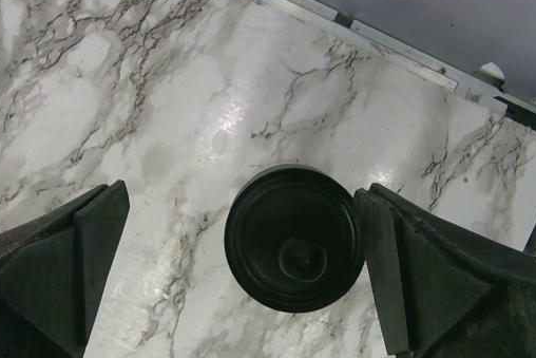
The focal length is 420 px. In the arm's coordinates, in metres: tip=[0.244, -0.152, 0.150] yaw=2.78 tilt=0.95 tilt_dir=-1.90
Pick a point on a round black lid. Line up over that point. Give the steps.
Round black lid: at (294, 257)
Where the gripper would land: (248, 192)
Error right in the picture ≈ 0.019 m
Error up in the picture ≈ -0.026 m
Picture right, in the arm's axes = (cos(yaw), sin(yaw)) = (cos(2.78), sin(2.78)) = (-0.935, 0.354)
Picture up, in the arm's axes = (-sin(yaw), cos(yaw)) = (-0.354, -0.935)
Move = error right * picture right + error up * picture up = 0.019 * (-0.935, 0.354) + (-0.026) * (-0.354, -0.935) = (-0.009, 0.031) m
Target = tip + move = (0.244, -0.152) + (-0.009, 0.031) = (0.235, -0.121) m
Length of the move = sqrt((-0.009)^2 + 0.031^2) = 0.032 m
Lined up to begin with (within 0.02 m)? 0.032 >= 0.02, so no
